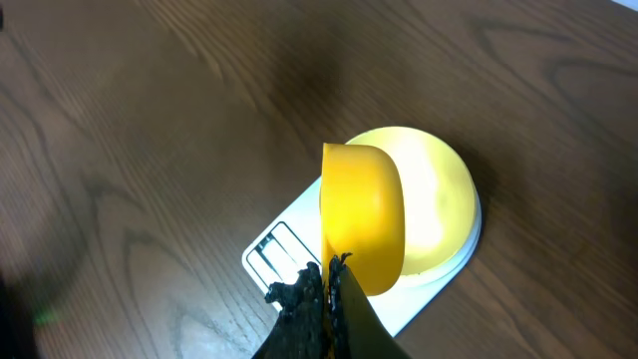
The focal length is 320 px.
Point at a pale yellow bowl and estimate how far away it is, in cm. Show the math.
Location: (440, 194)
Edges: (396, 126), (449, 259)
Apparent span = √((449 − 396)² + (259 − 126)²) = 143 px
Actual span ≈ 11.0 cm
Distance from the camera = focal length × actual span / apparent span = 320 × 11.0 / 143 = 24.6 cm
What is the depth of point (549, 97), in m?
0.33
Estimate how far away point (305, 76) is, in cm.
40.2
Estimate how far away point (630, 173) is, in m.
0.30
